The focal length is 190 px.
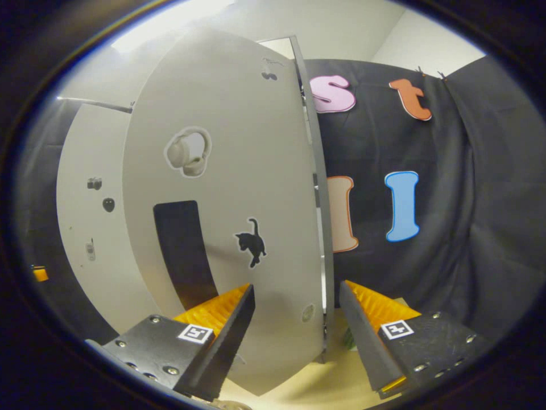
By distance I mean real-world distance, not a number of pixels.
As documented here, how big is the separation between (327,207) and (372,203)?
41.6 centimetres

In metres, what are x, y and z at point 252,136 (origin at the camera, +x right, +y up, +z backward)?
(-0.027, 0.095, -0.209)

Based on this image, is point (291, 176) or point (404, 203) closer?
point (291, 176)

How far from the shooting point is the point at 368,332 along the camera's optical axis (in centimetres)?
5.9

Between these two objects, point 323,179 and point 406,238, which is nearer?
point 323,179

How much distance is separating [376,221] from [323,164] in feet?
1.528

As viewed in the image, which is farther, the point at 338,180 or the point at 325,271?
the point at 338,180

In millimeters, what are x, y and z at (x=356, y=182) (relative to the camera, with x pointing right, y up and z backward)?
(302, 95, -610)

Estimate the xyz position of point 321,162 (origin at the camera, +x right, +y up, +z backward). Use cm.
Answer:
(7.9, 8.2, -28.8)

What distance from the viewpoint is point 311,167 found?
289 millimetres

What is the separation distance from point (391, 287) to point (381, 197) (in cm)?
47.7

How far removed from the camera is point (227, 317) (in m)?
0.085

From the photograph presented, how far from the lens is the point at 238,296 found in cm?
11.4

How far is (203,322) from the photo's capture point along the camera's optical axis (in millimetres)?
76

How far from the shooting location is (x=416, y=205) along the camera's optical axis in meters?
0.564

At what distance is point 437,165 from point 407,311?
2.666 ft

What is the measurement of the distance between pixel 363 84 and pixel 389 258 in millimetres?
868

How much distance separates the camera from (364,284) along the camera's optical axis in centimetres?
64.0

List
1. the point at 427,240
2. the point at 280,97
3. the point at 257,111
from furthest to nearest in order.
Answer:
1. the point at 427,240
2. the point at 280,97
3. the point at 257,111

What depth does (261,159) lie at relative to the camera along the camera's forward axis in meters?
0.219

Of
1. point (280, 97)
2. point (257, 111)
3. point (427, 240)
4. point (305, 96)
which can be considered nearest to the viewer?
point (257, 111)

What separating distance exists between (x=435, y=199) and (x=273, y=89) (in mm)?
765

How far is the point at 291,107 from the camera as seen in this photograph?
10.31 inches
